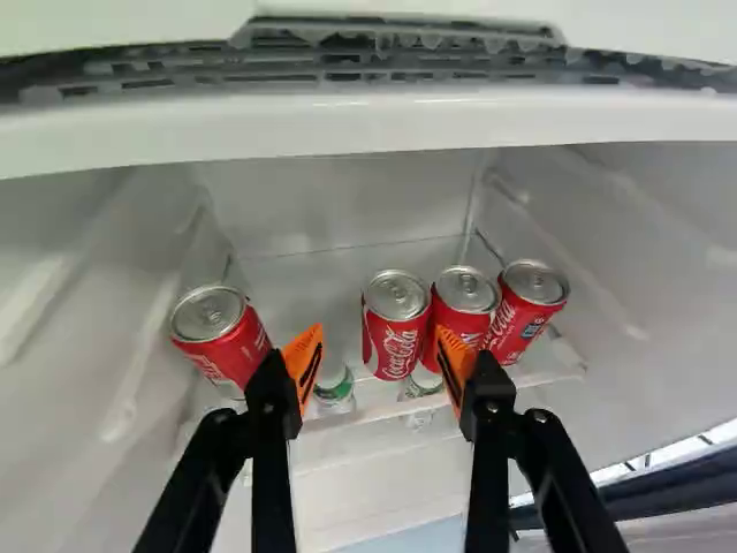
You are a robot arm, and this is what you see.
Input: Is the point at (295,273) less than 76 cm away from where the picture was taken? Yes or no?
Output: yes
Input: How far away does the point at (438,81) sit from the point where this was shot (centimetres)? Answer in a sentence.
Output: The point at (438,81) sits 8.1 cm from the camera.
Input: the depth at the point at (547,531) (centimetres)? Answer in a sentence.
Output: The camera is separated from the point at (547,531) by 9.7 cm.
